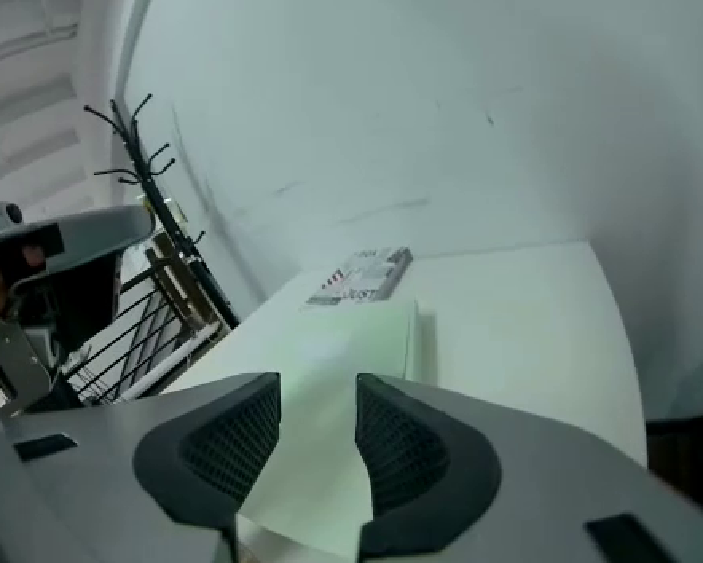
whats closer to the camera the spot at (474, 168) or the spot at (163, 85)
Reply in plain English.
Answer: The spot at (474, 168) is nearer.
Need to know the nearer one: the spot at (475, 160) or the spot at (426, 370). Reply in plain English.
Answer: That would be the spot at (426, 370).
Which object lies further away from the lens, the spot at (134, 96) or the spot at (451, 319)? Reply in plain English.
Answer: The spot at (134, 96) is the more distant one.
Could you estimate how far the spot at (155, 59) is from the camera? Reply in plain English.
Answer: Roughly 57.8 cm from the viewpoint.
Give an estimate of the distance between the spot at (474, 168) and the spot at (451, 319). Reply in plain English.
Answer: Around 28.2 cm.
